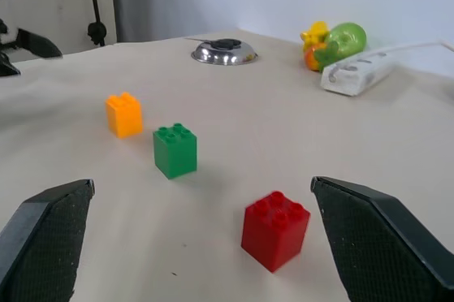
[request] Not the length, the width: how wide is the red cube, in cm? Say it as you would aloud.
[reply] five centimetres
